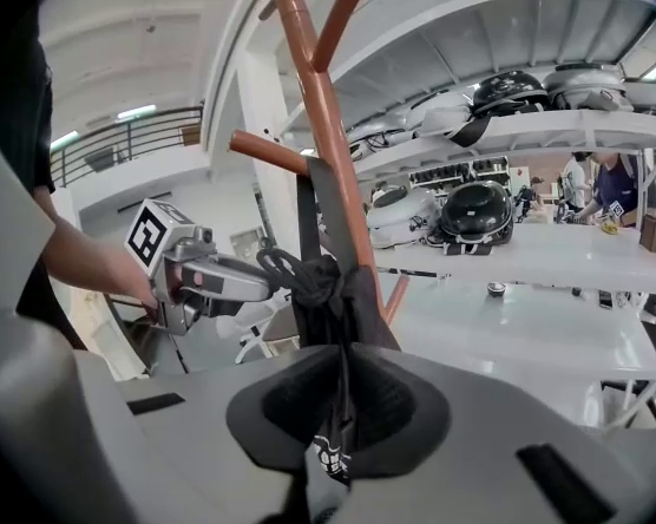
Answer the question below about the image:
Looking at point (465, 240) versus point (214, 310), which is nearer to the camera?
point (214, 310)

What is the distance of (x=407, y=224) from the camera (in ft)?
2.525

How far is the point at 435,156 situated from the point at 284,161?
114.2 centimetres

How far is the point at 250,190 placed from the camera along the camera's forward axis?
4.206 m

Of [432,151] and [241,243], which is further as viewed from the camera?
[241,243]

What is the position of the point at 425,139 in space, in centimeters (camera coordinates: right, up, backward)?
(30.3, 38.6, -45.0)

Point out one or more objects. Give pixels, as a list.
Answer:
- bag (329, 294)

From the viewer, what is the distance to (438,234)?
2.541 ft

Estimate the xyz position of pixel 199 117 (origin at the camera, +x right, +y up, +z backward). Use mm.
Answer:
(-2574, 2792, -2531)

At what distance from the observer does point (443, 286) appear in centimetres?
110.9

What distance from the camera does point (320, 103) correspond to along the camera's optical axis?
13.8cm

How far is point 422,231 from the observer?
2.576 feet

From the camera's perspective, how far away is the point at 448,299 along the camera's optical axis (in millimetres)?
967

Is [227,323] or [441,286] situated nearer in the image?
[441,286]

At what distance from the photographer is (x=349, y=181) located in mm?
165

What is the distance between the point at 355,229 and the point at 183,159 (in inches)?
159.74

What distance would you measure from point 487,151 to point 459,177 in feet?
15.869

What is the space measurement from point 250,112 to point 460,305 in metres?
1.908
